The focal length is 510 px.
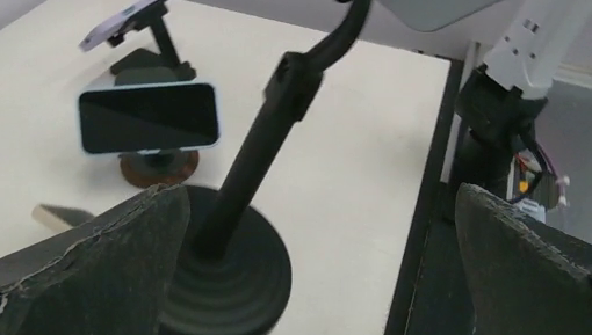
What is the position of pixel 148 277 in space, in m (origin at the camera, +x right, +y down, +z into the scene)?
(-0.036, 0.026, 0.125)

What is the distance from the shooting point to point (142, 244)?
0.397 ft

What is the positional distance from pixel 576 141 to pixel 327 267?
404 mm

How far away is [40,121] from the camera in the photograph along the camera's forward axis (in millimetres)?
673

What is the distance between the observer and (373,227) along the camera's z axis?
22.34 inches

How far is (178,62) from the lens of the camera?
27.95 inches

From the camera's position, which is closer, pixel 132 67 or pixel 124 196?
pixel 124 196

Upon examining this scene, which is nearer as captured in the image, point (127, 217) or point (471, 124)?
point (127, 217)

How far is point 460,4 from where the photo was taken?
0.206 meters

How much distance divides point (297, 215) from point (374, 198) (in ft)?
0.308

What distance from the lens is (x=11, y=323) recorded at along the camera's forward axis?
0.236 ft

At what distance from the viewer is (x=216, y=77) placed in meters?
0.747

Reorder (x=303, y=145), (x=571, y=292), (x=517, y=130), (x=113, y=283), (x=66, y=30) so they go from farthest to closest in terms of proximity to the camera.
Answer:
(x=66, y=30)
(x=303, y=145)
(x=517, y=130)
(x=113, y=283)
(x=571, y=292)

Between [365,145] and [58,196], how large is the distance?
1.221 ft

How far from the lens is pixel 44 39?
79.9cm

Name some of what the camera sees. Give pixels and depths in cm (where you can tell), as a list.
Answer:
- dark stand (138, 22): 65.7 cm
- brown-footed stand (160, 168): 60.6 cm
- thin black pole (276, 124)

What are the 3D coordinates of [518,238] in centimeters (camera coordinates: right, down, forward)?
(4.5, 1.4, 10.1)

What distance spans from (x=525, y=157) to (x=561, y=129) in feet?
0.289
